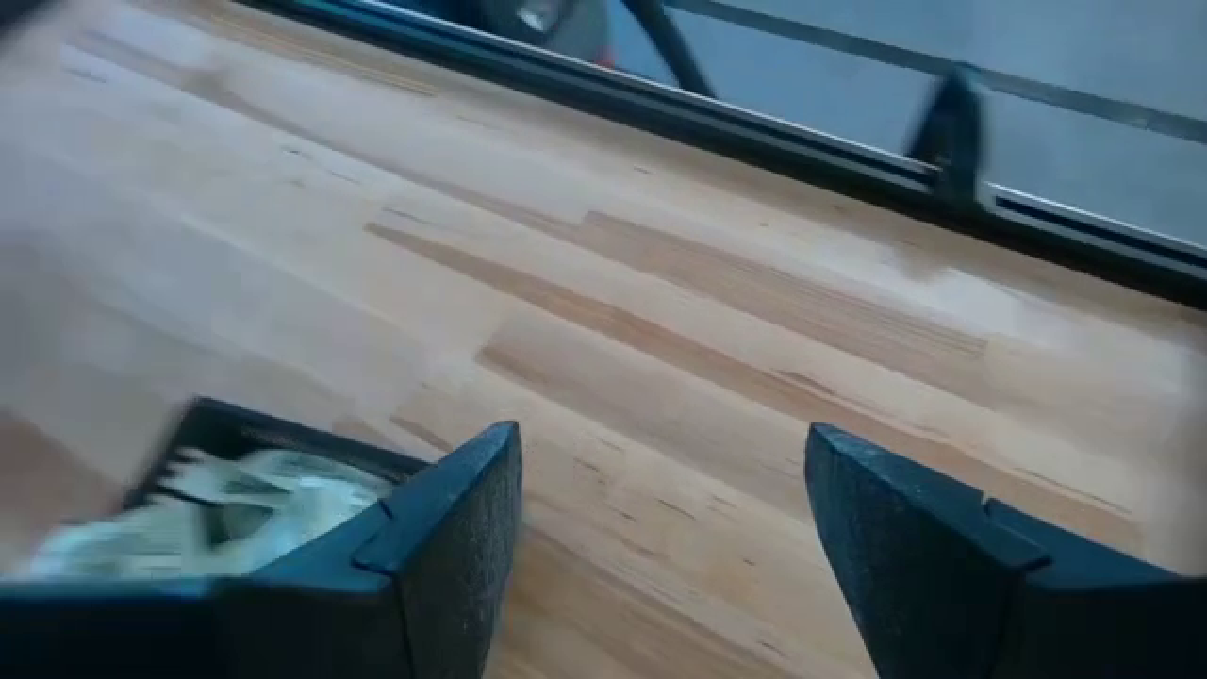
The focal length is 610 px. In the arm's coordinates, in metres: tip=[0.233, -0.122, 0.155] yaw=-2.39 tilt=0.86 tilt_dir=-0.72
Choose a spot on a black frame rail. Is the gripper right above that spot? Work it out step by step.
Black frame rail: at (1091, 244)
Where the gripper would land: (688, 577)
Error right in the image ≈ 0.211 m
Error up in the image ≈ 0.154 m
Image right, in the arm's axes = (cos(yaw), sin(yaw)) = (cos(-2.39), sin(-2.39)) = (-0.731, -0.683)
Image up, in the arm's axes = (-sin(yaw), cos(yaw)) = (0.683, -0.731)
Move = error right * image right + error up * image up = 0.211 * (-0.731, -0.683) + 0.154 * (0.683, -0.731) = (-0.049, -0.257) m
Target = tip + move = (0.233, -0.122) + (-0.049, -0.257) = (0.184, -0.379) m
Distance to move = sqrt((-0.049)^2 + (-0.257)^2) = 0.262 m
Lined up (within 0.02 m)? 0.262 >= 0.02, so no
